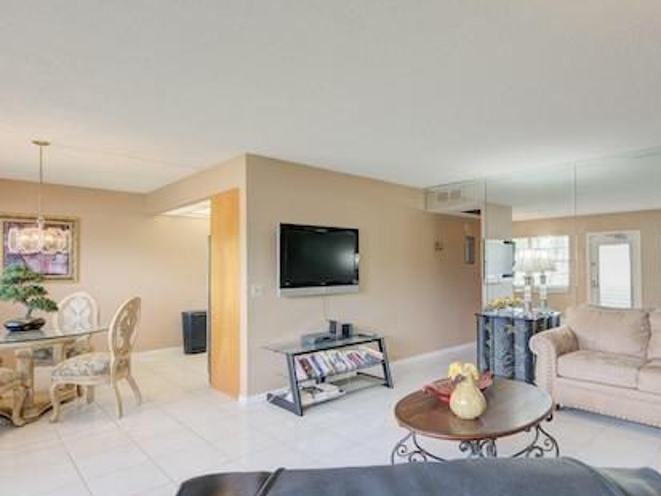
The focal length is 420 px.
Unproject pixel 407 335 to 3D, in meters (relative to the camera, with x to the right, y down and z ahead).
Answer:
(1.05, 1.18, 5.50)

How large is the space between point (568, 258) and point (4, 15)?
5.17 meters

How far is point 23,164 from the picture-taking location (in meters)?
4.64

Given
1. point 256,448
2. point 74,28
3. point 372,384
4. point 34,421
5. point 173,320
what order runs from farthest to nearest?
1. point 173,320
2. point 372,384
3. point 34,421
4. point 256,448
5. point 74,28

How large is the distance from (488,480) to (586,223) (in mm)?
5281

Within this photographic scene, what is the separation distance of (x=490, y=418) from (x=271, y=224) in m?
2.80

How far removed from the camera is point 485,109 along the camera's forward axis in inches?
119

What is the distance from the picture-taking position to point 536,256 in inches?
178

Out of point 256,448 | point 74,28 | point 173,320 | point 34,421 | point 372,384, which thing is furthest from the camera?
point 173,320

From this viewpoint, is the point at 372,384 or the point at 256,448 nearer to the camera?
the point at 256,448

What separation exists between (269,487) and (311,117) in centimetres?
305

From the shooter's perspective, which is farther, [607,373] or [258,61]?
[607,373]

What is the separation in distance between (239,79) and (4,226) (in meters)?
4.34

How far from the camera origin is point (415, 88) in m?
2.71

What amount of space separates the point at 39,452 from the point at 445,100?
151 inches

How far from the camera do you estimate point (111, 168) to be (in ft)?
15.9

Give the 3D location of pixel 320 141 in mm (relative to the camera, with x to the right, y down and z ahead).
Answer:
(-64, -935, 3799)

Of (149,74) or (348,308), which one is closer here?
(149,74)

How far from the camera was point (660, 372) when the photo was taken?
2991 mm

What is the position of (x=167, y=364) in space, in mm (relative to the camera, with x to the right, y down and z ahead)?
(-2213, 1615, 5861)

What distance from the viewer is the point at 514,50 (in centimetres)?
221

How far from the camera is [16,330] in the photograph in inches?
155

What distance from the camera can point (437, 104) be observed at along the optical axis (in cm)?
296
